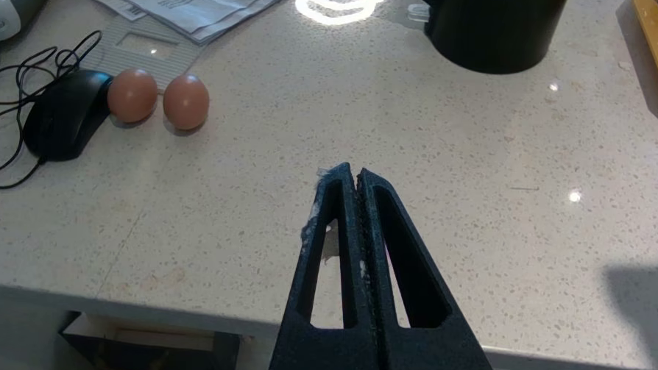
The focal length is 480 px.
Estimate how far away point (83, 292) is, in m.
0.38
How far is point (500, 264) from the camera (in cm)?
38.5
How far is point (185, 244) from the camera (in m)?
0.40
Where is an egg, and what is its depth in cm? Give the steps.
Pixel: (187, 94)
Edge pixels: (186, 74), (186, 129)
Apparent span = 129 − 74 = 55 px
True span ≈ 5.5 cm
Distance = focal length × true span / apparent span = 480 × 5.5 / 55 = 48.0 cm
